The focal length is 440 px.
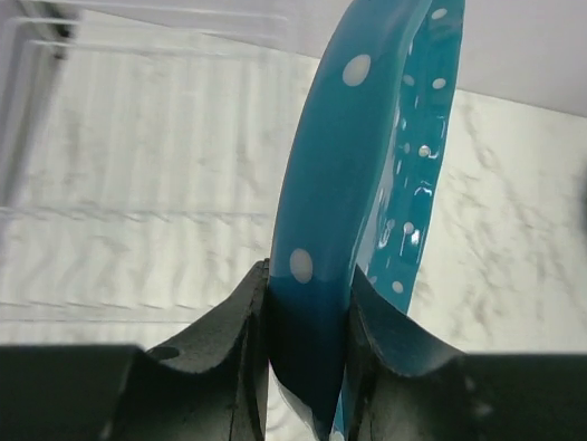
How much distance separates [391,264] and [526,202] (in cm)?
37.9

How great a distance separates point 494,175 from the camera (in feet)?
1.700

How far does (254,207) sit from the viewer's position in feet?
1.587

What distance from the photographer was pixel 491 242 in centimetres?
49.9

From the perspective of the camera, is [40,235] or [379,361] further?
[40,235]

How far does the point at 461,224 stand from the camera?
1.642ft

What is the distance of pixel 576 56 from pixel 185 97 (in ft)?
1.413

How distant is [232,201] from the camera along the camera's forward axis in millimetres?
483

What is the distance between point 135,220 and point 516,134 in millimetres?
464

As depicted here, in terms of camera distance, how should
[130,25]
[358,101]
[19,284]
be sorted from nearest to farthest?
[358,101] < [19,284] < [130,25]

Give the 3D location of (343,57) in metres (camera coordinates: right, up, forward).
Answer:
(0.011, 0.037, 0.099)

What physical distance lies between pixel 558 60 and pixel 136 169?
1.562 feet

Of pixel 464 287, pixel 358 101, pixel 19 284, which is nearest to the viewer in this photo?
pixel 358 101

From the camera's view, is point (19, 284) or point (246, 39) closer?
point (19, 284)

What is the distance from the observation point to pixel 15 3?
1.565 feet

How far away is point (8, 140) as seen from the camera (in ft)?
1.554

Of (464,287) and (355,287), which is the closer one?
(355,287)

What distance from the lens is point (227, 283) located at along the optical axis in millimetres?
463

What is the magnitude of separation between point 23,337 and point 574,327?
0.586 m

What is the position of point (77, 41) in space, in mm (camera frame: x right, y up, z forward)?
(-249, 206, 506)

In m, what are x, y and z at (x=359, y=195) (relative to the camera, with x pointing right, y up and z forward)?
(0.014, 0.005, 0.094)

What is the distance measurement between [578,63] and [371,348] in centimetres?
52.1

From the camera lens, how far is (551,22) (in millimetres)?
409
